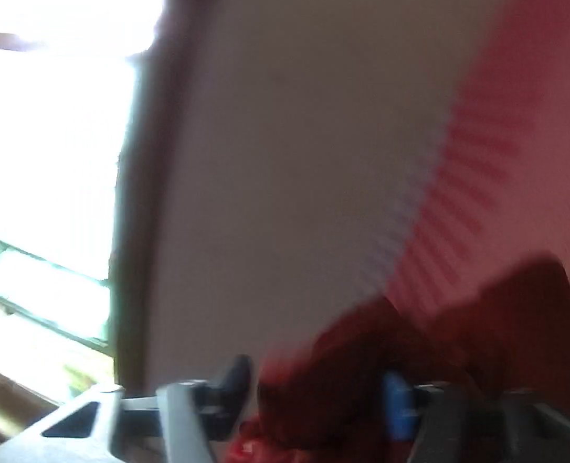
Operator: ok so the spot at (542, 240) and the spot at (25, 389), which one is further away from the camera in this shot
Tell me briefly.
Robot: It would be the spot at (25, 389).
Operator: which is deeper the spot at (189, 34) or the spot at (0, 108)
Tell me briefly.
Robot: Farther: the spot at (0, 108)
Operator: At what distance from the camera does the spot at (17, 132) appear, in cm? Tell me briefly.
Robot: Around 62.4cm.
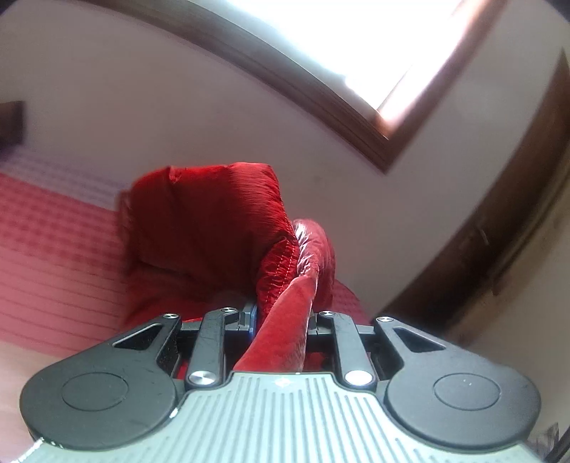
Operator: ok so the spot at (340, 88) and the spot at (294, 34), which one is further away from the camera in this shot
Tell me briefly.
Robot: It would be the spot at (340, 88).
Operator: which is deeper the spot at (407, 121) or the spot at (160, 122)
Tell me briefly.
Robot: Farther: the spot at (407, 121)
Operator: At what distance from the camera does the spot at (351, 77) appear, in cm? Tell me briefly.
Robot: Around 53.8cm.
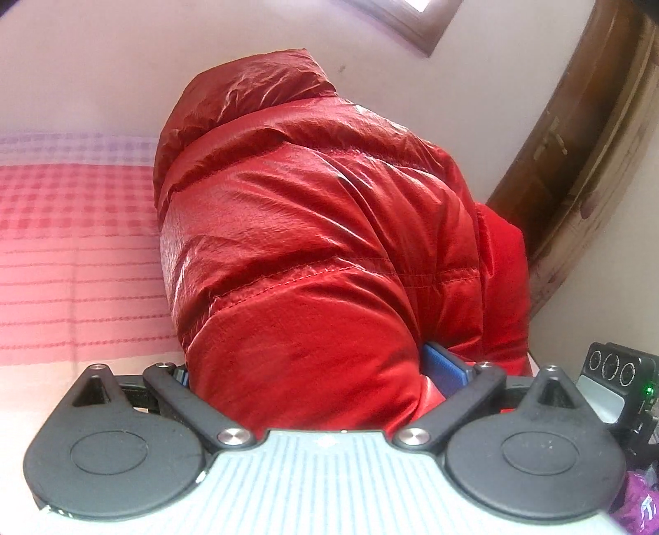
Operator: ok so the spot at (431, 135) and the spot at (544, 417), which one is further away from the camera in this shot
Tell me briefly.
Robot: It would be the spot at (431, 135).
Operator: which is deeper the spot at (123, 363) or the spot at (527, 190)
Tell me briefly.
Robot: Farther: the spot at (527, 190)
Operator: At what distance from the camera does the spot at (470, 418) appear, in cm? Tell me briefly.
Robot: Around 6.7cm.
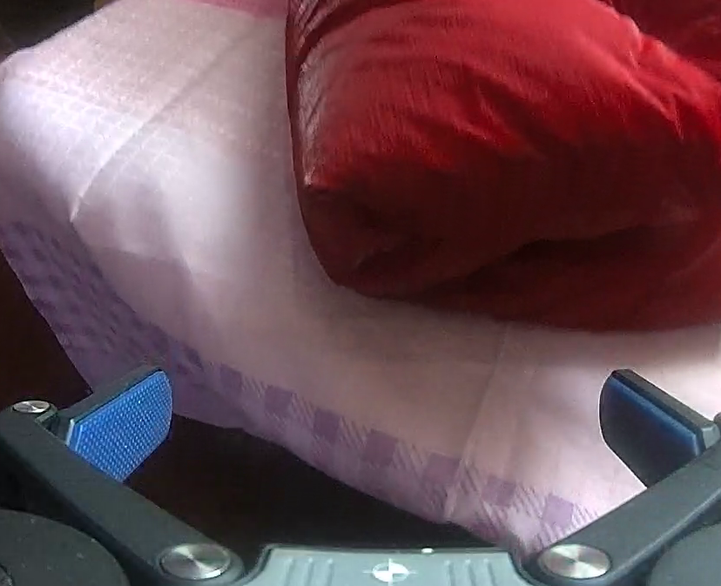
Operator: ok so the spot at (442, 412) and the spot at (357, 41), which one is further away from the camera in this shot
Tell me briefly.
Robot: It would be the spot at (442, 412).
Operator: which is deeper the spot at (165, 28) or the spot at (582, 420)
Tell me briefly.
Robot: Farther: the spot at (165, 28)
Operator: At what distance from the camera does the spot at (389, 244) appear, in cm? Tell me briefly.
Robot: Around 27.6cm.
